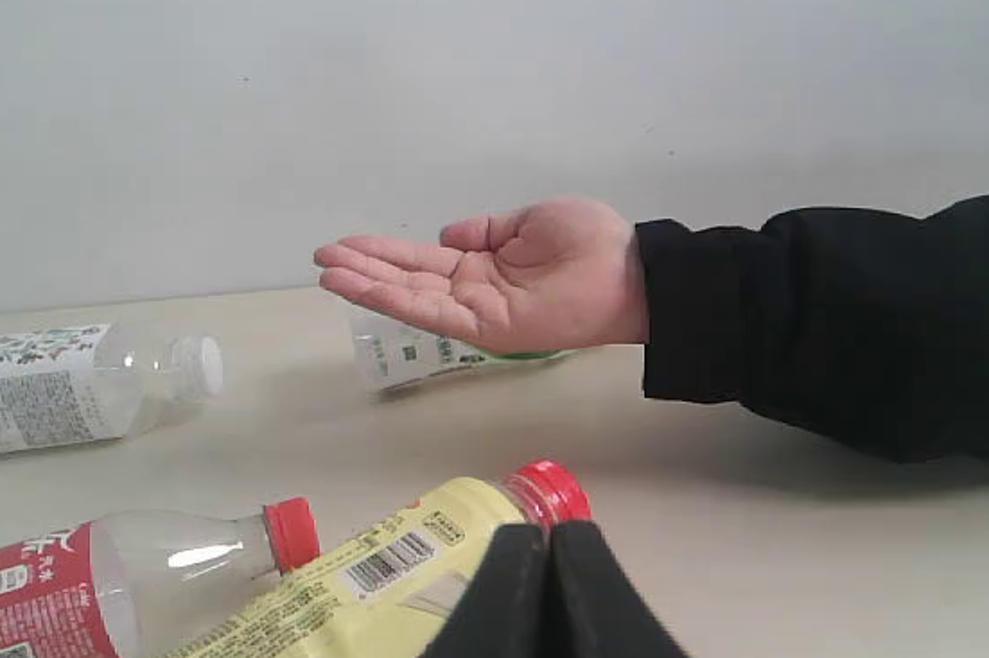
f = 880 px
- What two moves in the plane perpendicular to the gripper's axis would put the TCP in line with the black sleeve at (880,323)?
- right: 136 mm, down: 41 mm
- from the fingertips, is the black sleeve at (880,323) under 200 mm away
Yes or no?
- no
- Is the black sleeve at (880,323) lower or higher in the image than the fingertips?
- higher
